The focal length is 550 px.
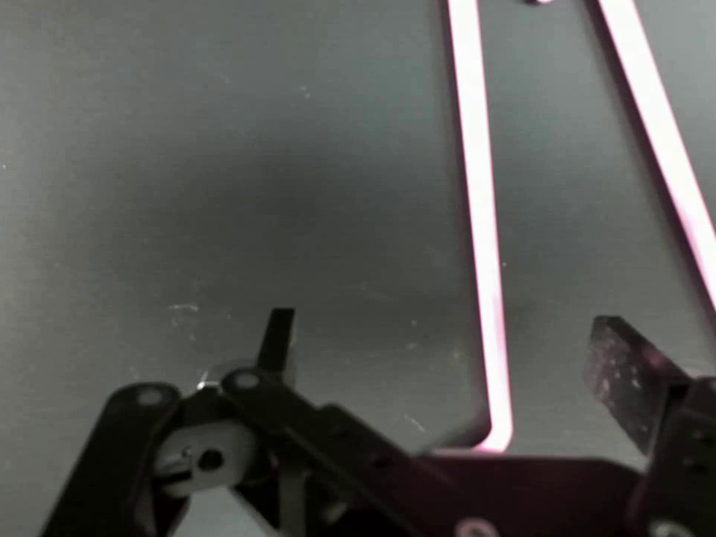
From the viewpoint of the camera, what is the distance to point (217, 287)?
0.588 ft

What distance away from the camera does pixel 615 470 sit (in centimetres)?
9.4

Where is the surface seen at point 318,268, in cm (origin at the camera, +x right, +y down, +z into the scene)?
(-1.3, 0.0, 17.8)

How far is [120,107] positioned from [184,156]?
2.2cm

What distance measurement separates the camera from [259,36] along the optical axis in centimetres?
15.2

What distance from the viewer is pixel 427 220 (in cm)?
17.4

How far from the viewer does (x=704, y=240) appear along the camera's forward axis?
17.9cm

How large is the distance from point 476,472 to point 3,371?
0.172 meters

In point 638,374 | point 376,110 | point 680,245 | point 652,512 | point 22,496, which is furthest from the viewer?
point 22,496

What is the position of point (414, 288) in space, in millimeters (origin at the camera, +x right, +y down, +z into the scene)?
(18, 7, 181)

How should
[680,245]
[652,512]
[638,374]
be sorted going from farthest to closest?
[680,245] → [638,374] → [652,512]

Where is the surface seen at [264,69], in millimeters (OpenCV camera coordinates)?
(-27, -56, 155)

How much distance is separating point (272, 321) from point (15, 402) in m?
0.114

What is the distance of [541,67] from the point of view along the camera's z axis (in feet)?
0.519

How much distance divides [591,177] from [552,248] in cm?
2.5

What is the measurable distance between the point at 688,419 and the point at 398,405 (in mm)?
110

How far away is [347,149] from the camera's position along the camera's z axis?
16.4 centimetres

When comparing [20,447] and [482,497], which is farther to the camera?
[20,447]

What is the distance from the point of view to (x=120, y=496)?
3.21 inches

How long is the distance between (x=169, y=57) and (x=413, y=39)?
2.70 inches

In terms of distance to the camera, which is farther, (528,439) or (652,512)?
(528,439)

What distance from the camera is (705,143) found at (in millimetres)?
167

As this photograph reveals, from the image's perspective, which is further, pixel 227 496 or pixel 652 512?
pixel 227 496
